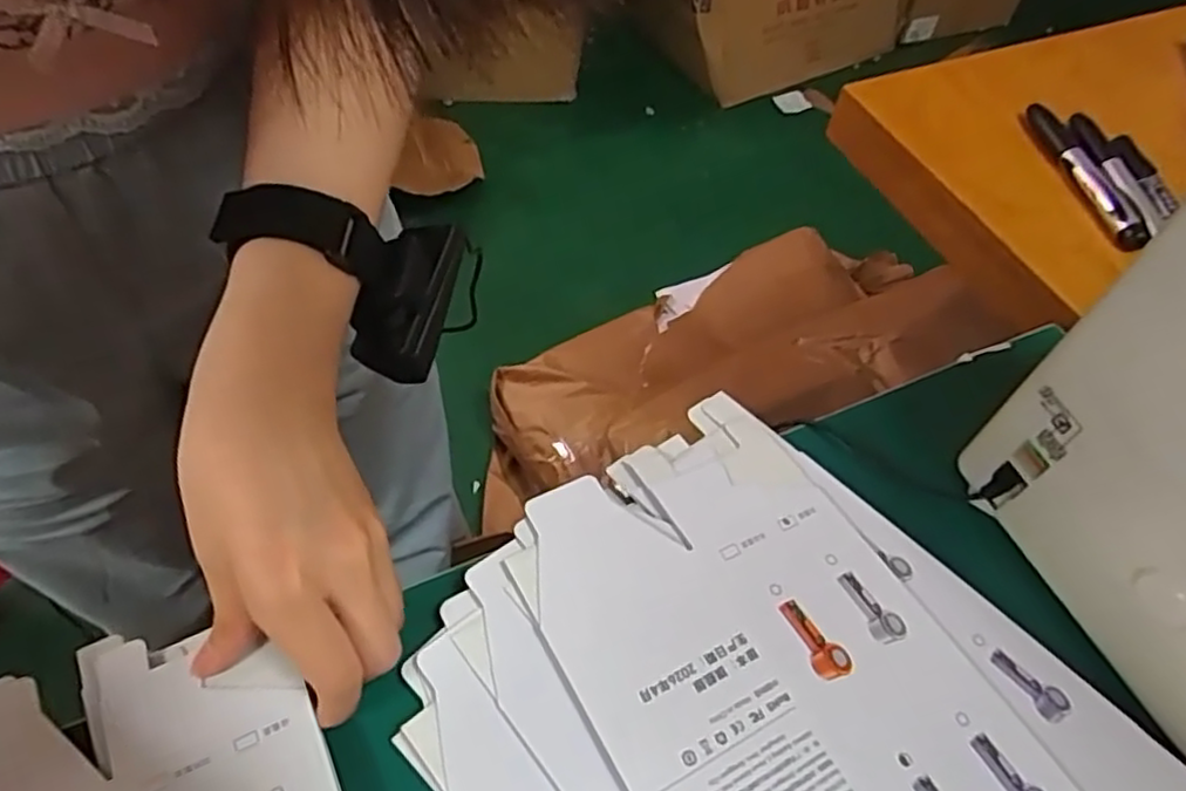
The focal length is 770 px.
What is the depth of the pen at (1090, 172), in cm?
48.8
